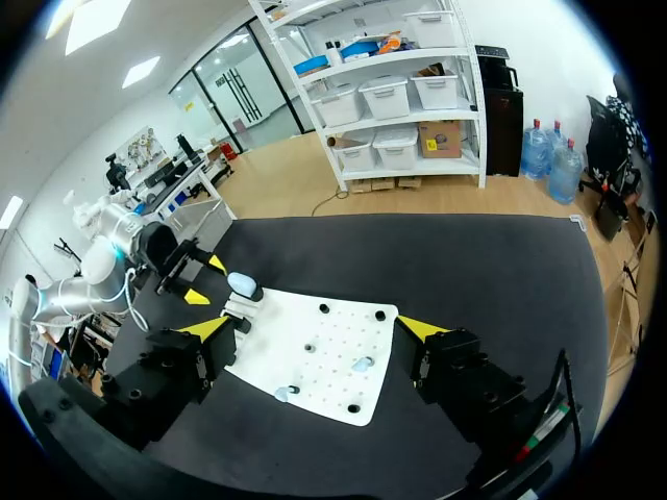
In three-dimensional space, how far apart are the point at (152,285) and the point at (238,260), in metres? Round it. 0.39 m
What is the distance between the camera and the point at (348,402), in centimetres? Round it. 20 cm
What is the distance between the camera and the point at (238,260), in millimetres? 468 mm
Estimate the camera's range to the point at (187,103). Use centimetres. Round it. 340 cm
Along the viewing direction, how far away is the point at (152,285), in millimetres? 562 mm
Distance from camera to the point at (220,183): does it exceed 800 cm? no
